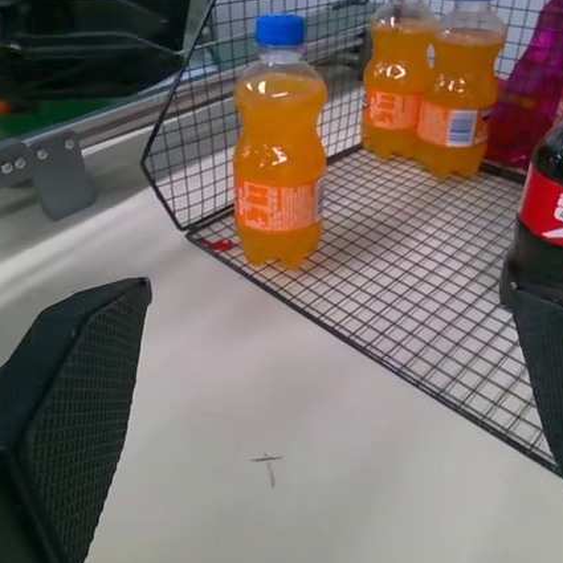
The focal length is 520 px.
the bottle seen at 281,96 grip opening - 2.0 in
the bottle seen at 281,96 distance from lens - 12.0 in
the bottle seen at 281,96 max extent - 6.0 in
